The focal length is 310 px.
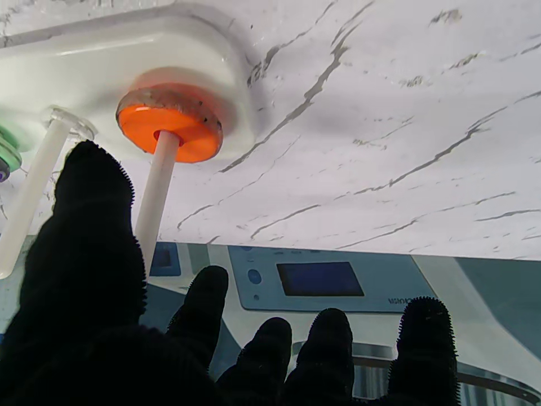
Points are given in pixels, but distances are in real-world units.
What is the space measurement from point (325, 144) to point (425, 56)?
65mm

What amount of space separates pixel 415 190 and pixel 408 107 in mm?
83

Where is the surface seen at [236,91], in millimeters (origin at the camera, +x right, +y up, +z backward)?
(-15, 50, -139)

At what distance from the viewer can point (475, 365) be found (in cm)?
42.3

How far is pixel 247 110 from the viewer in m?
0.153

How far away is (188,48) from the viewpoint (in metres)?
0.119

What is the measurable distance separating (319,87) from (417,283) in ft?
1.479

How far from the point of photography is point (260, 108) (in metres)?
0.157

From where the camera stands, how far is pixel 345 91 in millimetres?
143

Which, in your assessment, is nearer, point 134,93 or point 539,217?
point 134,93

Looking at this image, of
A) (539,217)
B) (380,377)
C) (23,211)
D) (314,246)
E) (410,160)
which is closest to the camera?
(23,211)

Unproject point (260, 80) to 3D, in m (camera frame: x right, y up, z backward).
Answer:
(-0.005, 0.055, -0.141)

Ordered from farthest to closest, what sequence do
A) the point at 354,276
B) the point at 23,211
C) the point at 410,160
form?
1. the point at 354,276
2. the point at 410,160
3. the point at 23,211

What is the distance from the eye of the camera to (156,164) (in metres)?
0.143

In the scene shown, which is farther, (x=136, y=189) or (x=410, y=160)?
(x=136, y=189)

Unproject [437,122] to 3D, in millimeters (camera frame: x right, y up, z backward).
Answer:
(78, 38, -155)

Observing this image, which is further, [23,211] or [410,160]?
[410,160]

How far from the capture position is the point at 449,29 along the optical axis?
113 mm

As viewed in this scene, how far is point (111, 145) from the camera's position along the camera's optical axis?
0.186 metres

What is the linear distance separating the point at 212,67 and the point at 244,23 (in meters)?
0.021

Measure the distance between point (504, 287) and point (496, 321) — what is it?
0.170 ft

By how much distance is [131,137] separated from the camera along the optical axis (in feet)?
0.481

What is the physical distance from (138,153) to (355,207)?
16.5cm
